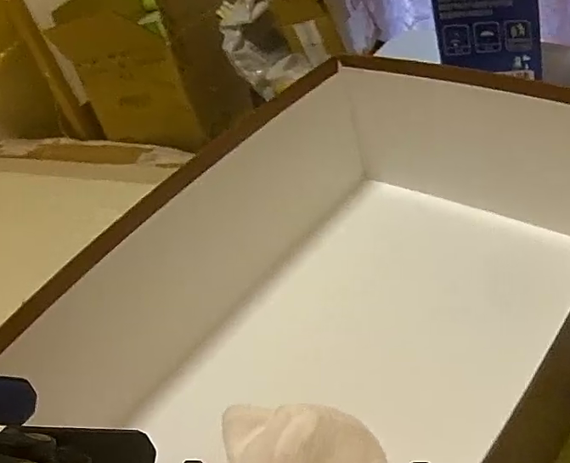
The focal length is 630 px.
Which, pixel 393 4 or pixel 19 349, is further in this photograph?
pixel 393 4

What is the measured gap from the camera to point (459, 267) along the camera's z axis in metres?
0.421

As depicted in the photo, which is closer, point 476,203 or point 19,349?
point 19,349

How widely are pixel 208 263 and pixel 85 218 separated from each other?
80.1cm

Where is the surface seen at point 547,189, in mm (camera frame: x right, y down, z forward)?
(177, -33, 407)

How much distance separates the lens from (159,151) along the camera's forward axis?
123.8cm

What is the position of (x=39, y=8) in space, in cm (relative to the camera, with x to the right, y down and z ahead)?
(-52.8, -49.9, 125.7)

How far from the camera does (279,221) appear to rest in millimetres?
460

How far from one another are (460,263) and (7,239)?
3.307 feet

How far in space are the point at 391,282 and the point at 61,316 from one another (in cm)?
21.6

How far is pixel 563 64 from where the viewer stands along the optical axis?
24.04 inches

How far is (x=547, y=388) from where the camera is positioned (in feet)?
0.735

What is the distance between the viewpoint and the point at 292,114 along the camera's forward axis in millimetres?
441

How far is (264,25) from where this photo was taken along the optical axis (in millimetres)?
1148

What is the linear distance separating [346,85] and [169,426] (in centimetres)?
27.4

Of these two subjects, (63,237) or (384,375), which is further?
(63,237)

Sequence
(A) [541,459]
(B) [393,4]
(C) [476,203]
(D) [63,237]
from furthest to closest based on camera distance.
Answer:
1. (B) [393,4]
2. (D) [63,237]
3. (C) [476,203]
4. (A) [541,459]

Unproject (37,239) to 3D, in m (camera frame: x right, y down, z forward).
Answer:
(-0.465, 0.006, 1.140)

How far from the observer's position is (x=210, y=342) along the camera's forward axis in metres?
0.426

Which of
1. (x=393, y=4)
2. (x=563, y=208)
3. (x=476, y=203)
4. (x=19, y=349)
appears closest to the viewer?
(x=19, y=349)

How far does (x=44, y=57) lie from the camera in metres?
1.282

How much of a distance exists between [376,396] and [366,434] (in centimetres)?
6.9

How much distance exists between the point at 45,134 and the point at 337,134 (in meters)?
1.252
